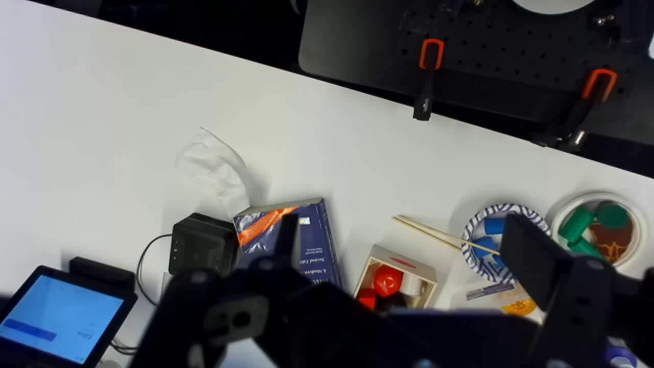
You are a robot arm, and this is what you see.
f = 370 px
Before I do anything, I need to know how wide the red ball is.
The red ball measures 5.3 cm across.
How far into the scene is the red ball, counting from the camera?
In camera coordinates, the red ball has a depth of 72.1 cm.
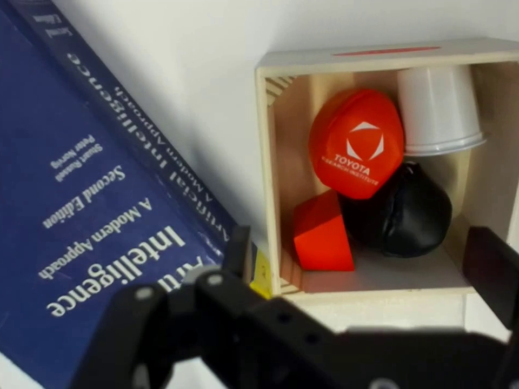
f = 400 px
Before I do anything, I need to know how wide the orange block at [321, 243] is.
The orange block at [321, 243] measures 3.1 cm across.
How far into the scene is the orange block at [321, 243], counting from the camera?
In camera coordinates, the orange block at [321, 243] has a depth of 23.6 cm.
